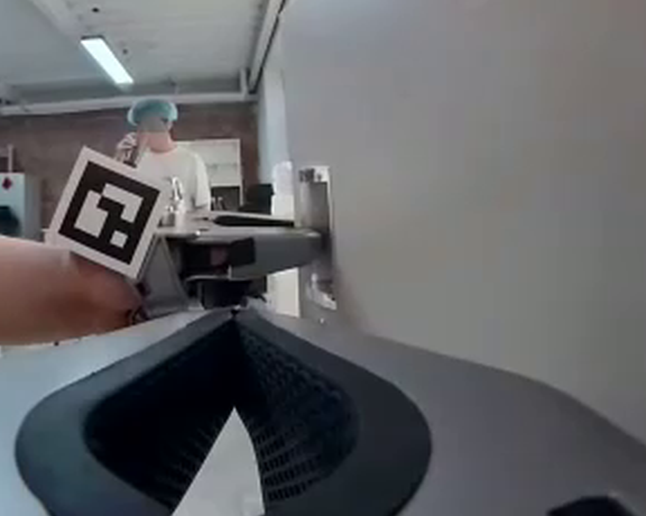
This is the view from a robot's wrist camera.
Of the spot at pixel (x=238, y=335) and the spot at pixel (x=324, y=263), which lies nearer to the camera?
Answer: spot at pixel (x=238, y=335)
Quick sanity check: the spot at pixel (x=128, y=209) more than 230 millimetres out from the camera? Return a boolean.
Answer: false
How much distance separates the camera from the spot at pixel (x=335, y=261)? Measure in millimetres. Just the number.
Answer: 273
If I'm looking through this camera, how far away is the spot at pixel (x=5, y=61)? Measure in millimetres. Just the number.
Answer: 2414
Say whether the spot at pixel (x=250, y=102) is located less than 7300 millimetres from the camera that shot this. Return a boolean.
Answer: true
